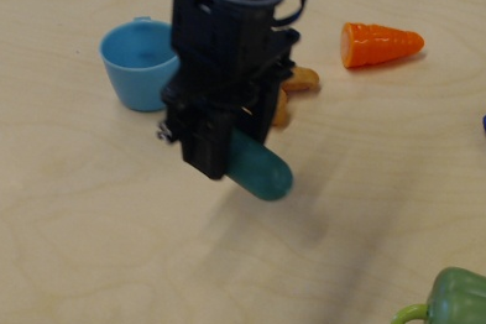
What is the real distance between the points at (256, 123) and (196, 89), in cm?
6.6
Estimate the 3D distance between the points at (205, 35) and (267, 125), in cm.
7.3
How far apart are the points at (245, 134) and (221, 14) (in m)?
0.091
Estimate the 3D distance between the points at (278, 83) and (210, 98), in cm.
4.7
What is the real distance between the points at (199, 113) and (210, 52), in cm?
3.1
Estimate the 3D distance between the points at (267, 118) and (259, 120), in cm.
0.5
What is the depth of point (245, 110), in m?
0.430
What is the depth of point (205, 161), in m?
0.417
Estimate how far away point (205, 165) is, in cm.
41.9
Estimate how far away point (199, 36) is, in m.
0.382
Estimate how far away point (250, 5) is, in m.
0.350
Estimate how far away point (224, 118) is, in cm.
38.7
